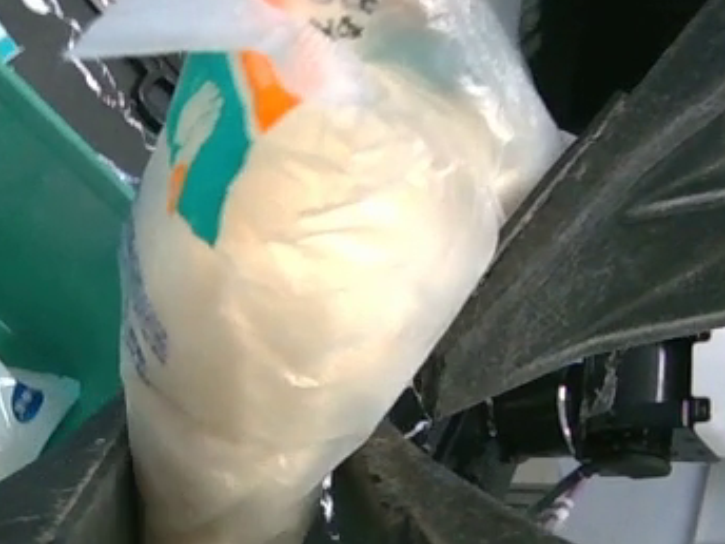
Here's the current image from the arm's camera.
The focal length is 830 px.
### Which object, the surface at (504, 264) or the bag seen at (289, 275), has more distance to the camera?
the surface at (504, 264)

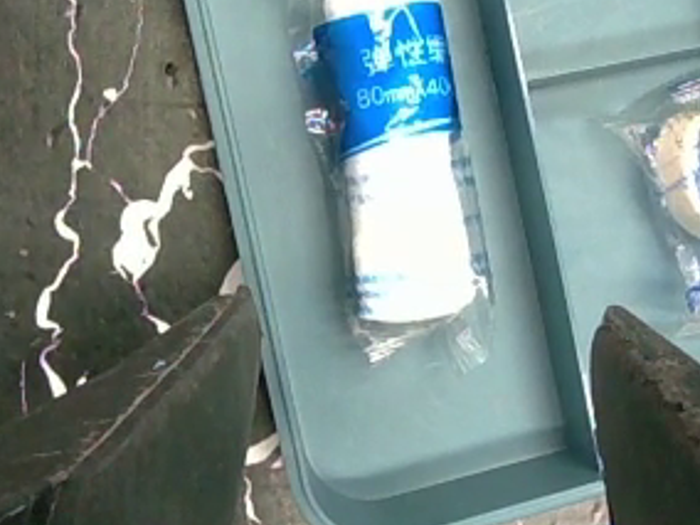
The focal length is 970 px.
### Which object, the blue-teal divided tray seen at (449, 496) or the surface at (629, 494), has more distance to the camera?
the blue-teal divided tray seen at (449, 496)

